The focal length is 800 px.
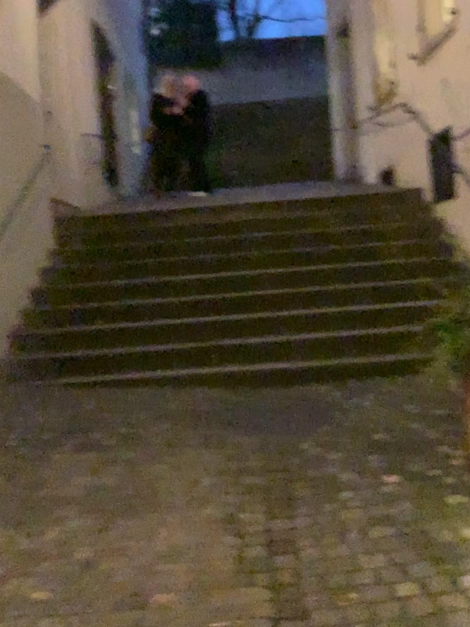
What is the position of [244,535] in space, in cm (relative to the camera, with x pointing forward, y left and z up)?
(310, -4, -85)

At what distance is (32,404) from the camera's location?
4955 millimetres

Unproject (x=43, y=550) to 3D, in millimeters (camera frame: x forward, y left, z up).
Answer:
(3088, 730, -902)

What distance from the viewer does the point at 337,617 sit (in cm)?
247

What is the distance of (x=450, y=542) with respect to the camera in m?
2.81

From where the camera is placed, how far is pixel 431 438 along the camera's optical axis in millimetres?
3973

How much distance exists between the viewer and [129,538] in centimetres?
313

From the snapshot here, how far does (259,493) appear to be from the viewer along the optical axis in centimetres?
351

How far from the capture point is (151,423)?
463cm

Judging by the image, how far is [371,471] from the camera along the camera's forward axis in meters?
3.63

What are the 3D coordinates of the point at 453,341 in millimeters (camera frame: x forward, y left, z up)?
(3278, -902, -114)

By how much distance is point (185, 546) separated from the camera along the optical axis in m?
3.03
